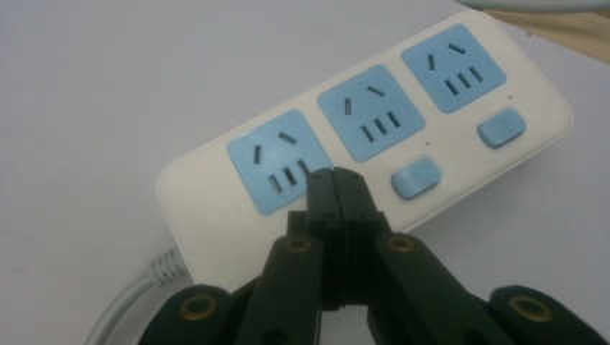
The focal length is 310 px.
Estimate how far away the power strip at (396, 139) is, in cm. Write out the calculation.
Physical size ≈ 16.3 cm
Edge pixels: (182, 251), (536, 67)
Size in pixels = √((536 - 182)² + (251 - 67)²) = 399 px
Depth = focal length · physical size / size in pixels = 310 · 16.3 / 399 = 12.7 cm
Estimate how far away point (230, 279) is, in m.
0.114
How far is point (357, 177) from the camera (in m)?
0.096
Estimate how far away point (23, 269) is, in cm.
14.5
